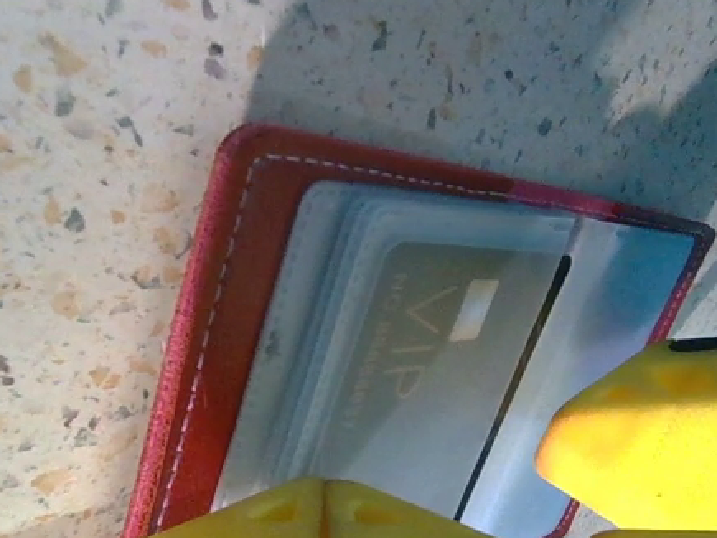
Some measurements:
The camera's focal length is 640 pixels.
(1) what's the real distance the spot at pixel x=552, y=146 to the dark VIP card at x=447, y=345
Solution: about 1.7 in
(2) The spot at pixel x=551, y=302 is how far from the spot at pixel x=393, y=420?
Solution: about 1.7 in
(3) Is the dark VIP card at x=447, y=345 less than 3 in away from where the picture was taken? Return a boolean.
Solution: false
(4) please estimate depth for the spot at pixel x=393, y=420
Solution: about 4.1 in
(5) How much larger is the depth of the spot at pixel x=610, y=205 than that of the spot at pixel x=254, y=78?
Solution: about 2.5 in
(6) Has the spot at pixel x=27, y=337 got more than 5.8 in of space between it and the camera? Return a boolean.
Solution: false
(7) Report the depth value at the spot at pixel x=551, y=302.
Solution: about 5.0 in
